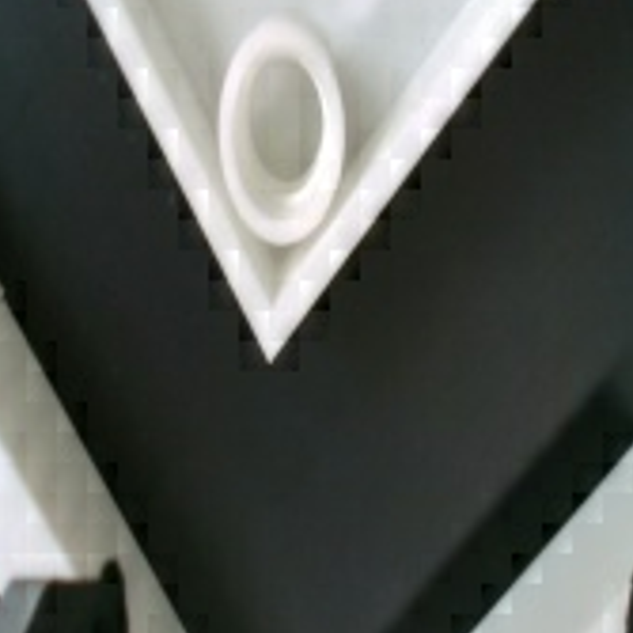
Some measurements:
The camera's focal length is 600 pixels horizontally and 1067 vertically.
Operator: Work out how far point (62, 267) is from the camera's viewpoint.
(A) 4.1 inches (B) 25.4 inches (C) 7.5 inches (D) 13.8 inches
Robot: (C)
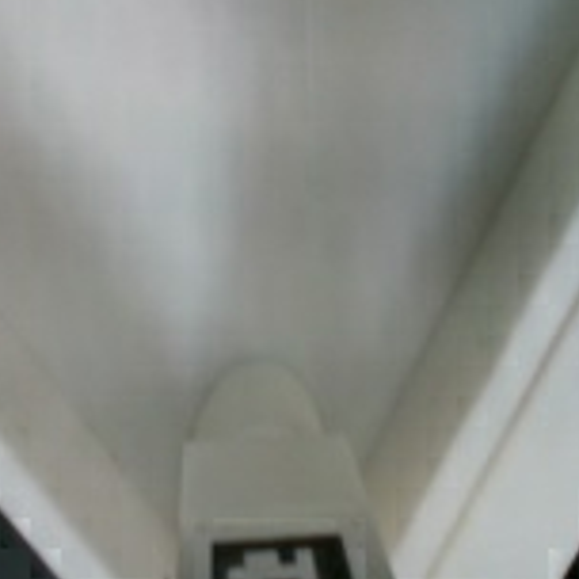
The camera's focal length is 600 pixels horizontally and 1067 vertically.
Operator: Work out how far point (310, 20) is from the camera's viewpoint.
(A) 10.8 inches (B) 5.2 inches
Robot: (B)
